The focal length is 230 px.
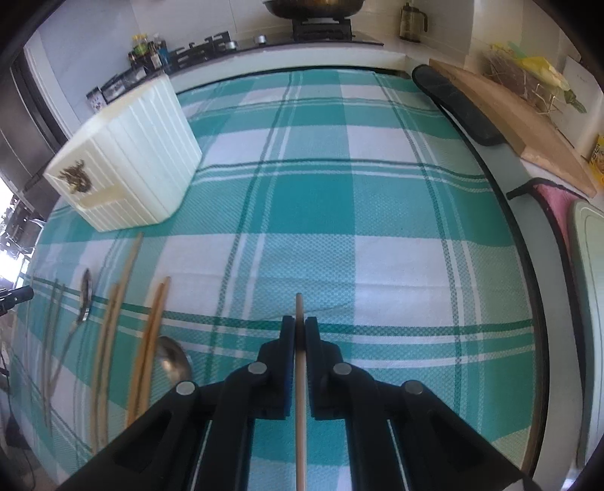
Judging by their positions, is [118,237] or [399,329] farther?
[118,237]

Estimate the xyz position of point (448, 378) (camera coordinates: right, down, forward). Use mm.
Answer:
(103, 81, 120)

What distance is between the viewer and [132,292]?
0.594 ft

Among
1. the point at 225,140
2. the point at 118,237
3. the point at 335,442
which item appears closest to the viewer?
the point at 335,442

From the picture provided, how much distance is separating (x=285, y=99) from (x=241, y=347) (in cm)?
37.4

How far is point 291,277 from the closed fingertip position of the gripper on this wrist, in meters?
0.049

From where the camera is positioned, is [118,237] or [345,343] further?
[118,237]

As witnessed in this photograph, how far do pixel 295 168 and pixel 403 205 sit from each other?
11.4 centimetres

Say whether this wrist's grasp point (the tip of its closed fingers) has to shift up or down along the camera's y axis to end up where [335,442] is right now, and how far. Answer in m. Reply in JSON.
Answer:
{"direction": "down", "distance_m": 0.079}

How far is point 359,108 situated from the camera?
0.283 m

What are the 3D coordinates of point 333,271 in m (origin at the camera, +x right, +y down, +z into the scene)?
(0.026, 0.008, 0.169)

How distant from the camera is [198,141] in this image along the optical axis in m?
0.285

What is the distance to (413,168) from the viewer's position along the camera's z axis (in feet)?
0.696

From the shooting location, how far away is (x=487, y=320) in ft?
0.436

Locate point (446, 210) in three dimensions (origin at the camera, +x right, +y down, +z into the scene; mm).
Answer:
(140, -48, 184)

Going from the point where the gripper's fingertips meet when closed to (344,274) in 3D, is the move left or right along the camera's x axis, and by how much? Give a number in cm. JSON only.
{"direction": "right", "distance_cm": 3.3}

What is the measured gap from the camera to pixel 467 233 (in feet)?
0.556

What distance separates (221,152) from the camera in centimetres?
26.0

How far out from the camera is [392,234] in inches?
7.01

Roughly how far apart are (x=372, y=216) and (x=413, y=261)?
5.3 centimetres

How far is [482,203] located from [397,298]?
15.6 cm

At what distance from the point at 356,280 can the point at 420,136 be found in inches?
8.88

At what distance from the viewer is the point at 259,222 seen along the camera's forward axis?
199mm

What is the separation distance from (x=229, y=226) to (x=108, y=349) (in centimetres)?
17.1

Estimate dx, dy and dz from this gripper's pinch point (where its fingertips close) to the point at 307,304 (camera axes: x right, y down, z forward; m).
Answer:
(0.006, -0.006, 0.031)

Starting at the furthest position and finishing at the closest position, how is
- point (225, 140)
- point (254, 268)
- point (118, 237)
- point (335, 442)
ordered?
point (225, 140) → point (118, 237) → point (254, 268) → point (335, 442)

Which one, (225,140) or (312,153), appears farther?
(225,140)
